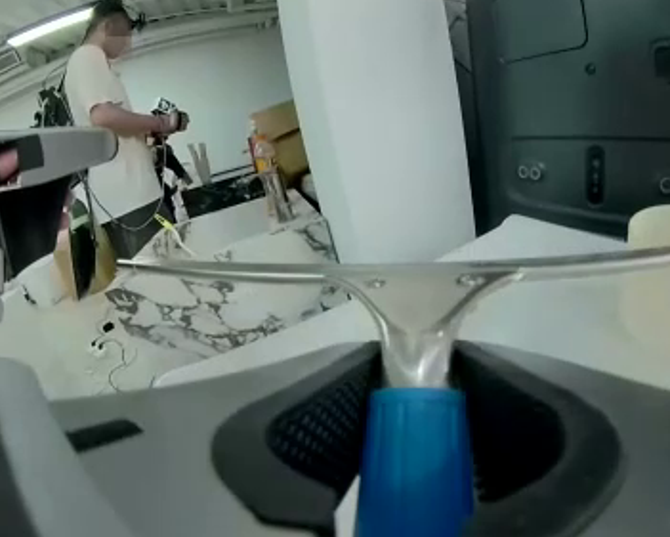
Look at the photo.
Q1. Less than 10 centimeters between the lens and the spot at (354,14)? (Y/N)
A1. N.

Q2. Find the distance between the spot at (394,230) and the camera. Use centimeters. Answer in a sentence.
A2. Measured from the camera, the spot at (394,230) is 44.6 centimeters away.

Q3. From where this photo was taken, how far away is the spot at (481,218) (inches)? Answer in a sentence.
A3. Seen from the camera, the spot at (481,218) lies at a depth of 21.3 inches.

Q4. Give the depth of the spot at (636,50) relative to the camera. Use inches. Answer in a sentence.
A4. The range from the camera to the spot at (636,50) is 5.9 inches.

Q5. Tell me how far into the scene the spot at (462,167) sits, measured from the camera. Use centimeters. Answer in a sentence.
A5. Measured from the camera, the spot at (462,167) is 44.5 centimeters away.

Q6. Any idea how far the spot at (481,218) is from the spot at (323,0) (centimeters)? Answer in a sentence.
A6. The spot at (323,0) lies at a distance from the spot at (481,218) of about 49.3 centimeters.

